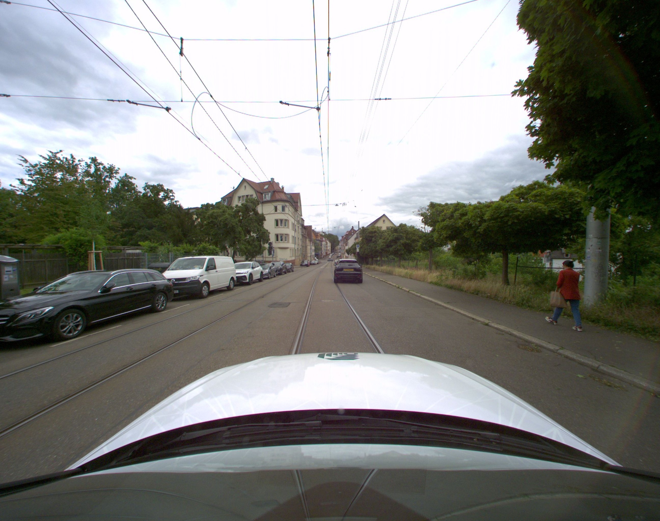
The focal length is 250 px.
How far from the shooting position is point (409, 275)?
19763 mm

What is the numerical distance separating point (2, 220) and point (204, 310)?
25.7 feet

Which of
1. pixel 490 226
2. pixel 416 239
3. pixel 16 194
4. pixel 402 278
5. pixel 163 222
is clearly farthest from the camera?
pixel 163 222

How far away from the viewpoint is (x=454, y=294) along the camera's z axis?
11.0m

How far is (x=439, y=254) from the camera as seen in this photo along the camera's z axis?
45417 mm

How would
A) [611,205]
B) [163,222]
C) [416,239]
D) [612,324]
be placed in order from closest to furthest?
[611,205]
[612,324]
[416,239]
[163,222]

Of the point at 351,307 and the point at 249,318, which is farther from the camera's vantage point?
the point at 351,307

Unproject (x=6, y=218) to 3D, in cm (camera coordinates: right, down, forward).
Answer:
(-1125, -137, 846)

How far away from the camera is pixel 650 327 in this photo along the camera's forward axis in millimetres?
4944

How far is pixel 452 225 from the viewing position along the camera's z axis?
10.9m

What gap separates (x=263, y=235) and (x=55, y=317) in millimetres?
24174

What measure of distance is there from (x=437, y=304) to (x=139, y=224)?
49.7 meters

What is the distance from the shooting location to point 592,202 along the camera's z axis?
4134 millimetres

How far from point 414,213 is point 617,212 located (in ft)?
50.3

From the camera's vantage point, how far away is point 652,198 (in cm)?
342

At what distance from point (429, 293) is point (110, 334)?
11.0 m

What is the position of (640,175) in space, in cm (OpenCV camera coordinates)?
(412, -111, 332)

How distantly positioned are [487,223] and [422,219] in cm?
1082

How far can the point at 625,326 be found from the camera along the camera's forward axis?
5.29 metres

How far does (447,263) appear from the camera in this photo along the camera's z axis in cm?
1584

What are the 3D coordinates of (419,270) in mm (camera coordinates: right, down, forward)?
(6588, 897, 19165)

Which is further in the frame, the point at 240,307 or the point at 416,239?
the point at 416,239

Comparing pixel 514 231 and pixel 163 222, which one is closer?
pixel 514 231
